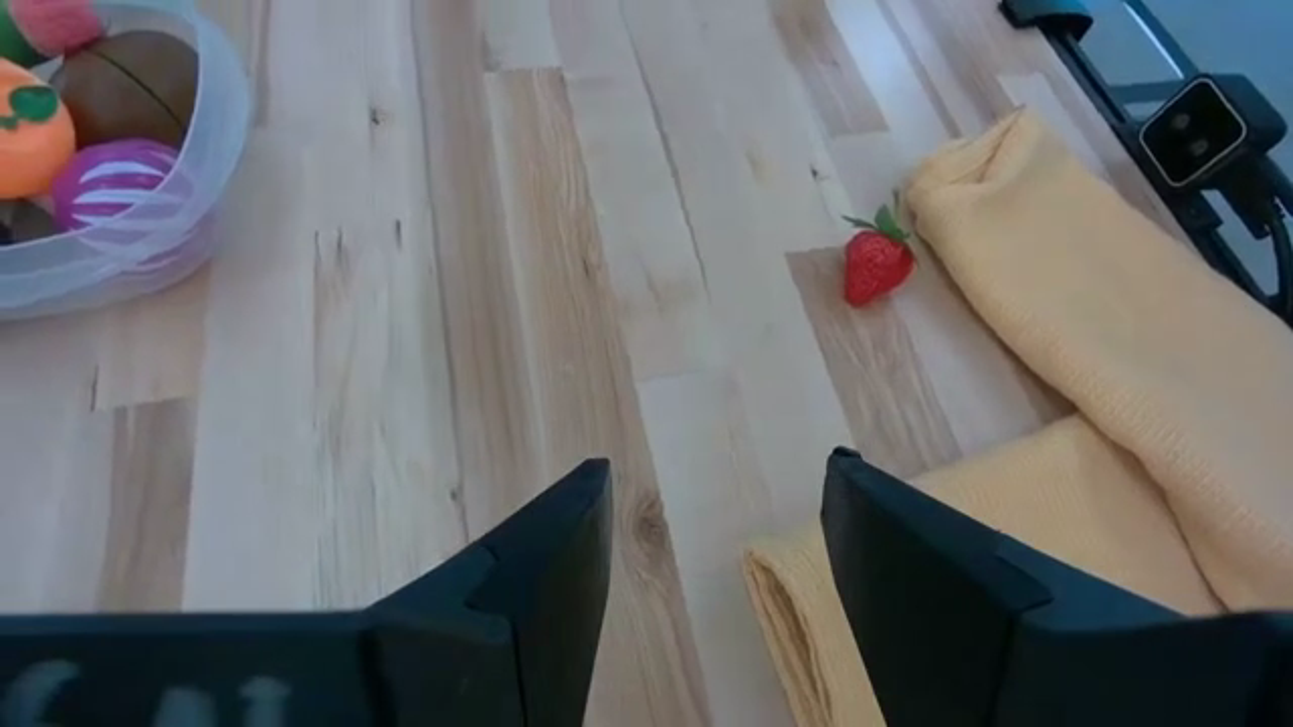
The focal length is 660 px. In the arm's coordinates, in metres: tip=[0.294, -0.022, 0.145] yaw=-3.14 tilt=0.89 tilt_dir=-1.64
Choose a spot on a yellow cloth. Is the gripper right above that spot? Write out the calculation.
Yellow cloth: pixel (1061, 491)
Going straight down, the gripper lands at: (645, 636)
Gap right in the picture ≈ 0.170 m
Gap up in the picture ≈ 0.056 m
Picture right, in the arm's axes = (cos(yaw), sin(yaw)) = (cos(-3.14), sin(-3.14)) = (-1.000, -0.002)
Picture up, in the arm's axes = (-sin(yaw), cos(yaw)) = (0.002, -1.000)
Move = gap right × picture right + gap up × picture up = 0.170 × (-1.000, -0.002) + 0.056 × (0.002, -1.000) = (-0.170, -0.056) m
Target = tip + move = (0.294, -0.022) + (-0.170, -0.056) = (0.124, -0.078) m
Length of the move = √((-0.170)² + (-0.056)²) = 0.179 m
Lined up (within 0.02 m)? 0.179 ≥ 0.02, so no
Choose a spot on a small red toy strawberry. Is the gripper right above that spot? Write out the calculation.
Small red toy strawberry: pixel (877, 253)
Going straight down, the gripper lands at: (645, 636)
Gap right in the picture ≈ 0.101 m
Gap up in the picture ≈ 0.159 m
Picture right, in the arm's axes = (cos(yaw), sin(yaw)) = (cos(-3.14), sin(-3.14)) = (-1.000, -0.002)
Picture up, in the arm's axes = (-sin(yaw), cos(yaw)) = (0.002, -1.000)
Move = gap right × picture right + gap up × picture up = 0.101 × (-1.000, -0.002) + 0.159 × (0.002, -1.000) = (-0.101, -0.159) m
Target = tip + move = (0.294, -0.022) + (-0.101, -0.159) = (0.193, -0.181) m
Length of the move = √((-0.101)² + (-0.159)²) = 0.188 m
Lined up (within 0.02 m)? 0.188 ≥ 0.02, so no
